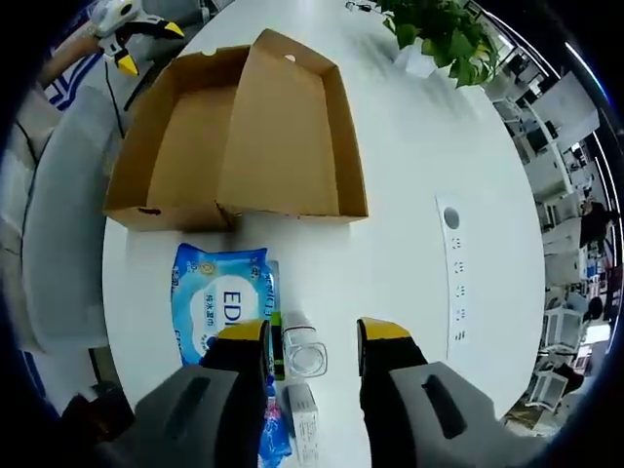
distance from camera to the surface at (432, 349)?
0.245 m
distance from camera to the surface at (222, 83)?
0.287 m
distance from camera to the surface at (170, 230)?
0.227 m
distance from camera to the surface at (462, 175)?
0.334 m
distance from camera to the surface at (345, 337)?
0.235 m
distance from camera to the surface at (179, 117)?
0.268 m
